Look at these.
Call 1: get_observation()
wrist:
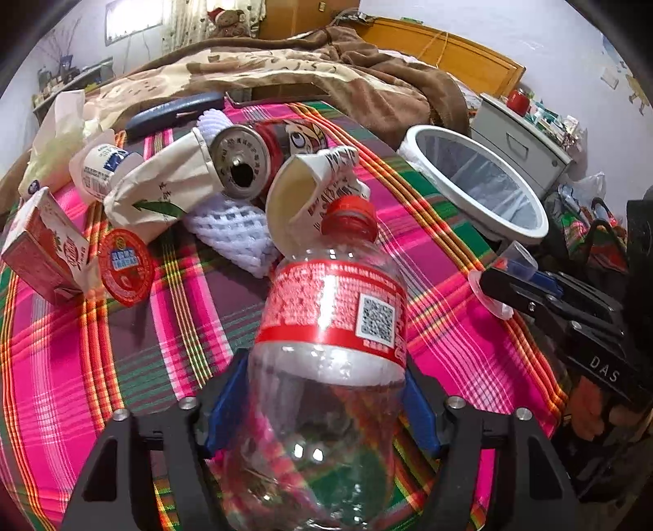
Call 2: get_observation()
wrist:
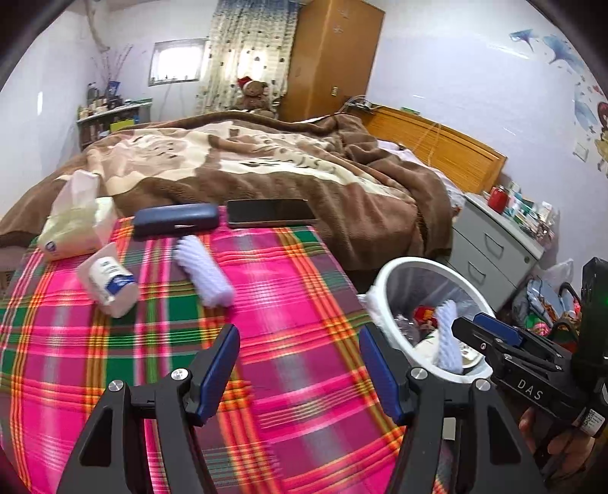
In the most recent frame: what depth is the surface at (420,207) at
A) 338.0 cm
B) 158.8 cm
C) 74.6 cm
C
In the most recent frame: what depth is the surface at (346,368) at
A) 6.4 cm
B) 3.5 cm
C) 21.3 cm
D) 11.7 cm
C
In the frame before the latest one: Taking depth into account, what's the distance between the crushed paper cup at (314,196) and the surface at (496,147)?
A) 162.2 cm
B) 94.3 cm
B
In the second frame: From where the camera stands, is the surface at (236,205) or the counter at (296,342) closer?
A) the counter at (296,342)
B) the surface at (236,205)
A
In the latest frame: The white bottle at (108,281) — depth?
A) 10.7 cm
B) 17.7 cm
B
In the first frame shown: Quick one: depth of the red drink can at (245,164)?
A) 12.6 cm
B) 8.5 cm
A
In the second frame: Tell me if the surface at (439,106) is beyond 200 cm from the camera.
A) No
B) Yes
A
